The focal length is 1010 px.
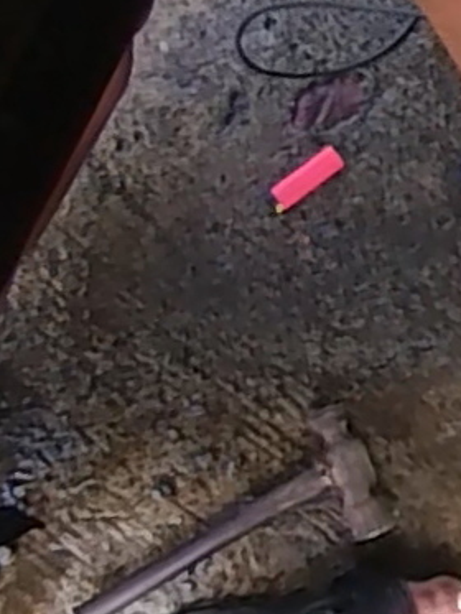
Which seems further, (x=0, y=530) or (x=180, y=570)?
(x=180, y=570)

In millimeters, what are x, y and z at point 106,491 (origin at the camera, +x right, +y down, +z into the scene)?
(-103, 153, 884)

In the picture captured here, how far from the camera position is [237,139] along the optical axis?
34.66 inches

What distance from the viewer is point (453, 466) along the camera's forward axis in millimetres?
858

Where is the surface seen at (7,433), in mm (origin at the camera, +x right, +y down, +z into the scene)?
(-188, 105, 893)

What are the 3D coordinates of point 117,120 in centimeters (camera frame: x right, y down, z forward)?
(-10.0, -16.4, 88.6)

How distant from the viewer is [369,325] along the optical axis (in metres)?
0.864

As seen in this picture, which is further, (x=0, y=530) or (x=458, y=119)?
(x=458, y=119)

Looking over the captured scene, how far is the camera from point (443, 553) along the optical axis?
0.852 metres

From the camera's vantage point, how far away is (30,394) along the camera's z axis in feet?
2.924

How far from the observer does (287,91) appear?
2.879 ft

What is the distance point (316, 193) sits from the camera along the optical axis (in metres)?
0.873

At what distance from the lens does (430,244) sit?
0.861m

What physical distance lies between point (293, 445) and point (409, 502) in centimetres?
10.7

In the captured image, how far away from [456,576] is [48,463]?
1.159ft

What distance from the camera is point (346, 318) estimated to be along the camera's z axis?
866mm

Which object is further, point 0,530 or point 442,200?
point 442,200

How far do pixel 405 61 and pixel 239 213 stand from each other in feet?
0.660

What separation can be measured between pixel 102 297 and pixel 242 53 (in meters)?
0.247

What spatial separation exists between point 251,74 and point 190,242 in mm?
159

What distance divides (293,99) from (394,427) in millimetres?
297
